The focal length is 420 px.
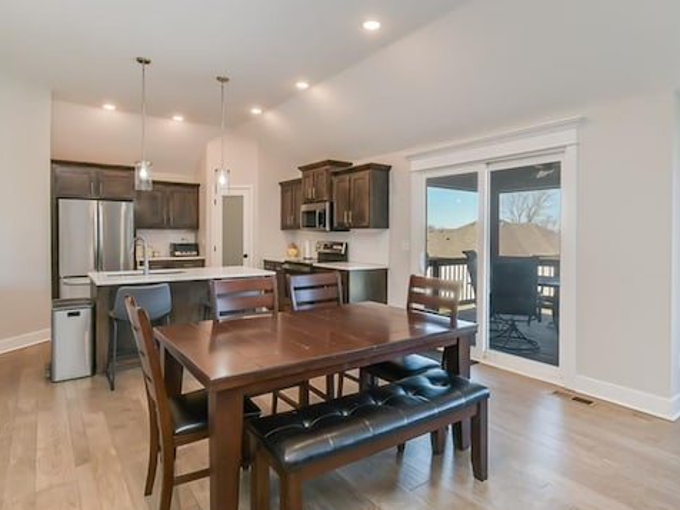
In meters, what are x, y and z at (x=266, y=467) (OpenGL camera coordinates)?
(-0.31, -0.92, -1.89)

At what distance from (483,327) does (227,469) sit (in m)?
3.32

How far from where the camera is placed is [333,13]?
3.37 metres

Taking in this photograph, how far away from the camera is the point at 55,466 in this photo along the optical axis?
2.54 metres

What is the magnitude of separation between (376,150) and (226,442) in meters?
4.47

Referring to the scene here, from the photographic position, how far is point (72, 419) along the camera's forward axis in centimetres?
316

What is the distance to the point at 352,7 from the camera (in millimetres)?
3256

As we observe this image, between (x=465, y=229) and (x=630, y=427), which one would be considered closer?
(x=630, y=427)

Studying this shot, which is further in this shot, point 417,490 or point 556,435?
point 556,435

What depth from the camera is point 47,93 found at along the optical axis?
5.38 metres

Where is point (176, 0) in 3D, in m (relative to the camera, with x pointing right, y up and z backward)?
(-1.26, 1.97, -3.25)

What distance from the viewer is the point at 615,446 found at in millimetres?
2659

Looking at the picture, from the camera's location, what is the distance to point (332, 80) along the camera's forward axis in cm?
486

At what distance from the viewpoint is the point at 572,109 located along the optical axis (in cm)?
346

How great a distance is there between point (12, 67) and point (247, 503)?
5.37m

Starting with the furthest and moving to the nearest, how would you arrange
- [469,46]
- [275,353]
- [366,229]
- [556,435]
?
[366,229] > [469,46] > [556,435] > [275,353]

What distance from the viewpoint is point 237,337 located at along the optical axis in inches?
89.4

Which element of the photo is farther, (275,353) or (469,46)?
(469,46)

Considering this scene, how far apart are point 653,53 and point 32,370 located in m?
5.94

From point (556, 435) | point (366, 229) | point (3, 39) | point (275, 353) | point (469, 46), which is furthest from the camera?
point (366, 229)

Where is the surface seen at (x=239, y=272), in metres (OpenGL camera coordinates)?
(-1.15, -0.19, -4.96)

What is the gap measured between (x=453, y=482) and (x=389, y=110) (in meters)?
3.73

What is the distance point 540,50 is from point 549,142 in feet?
2.78
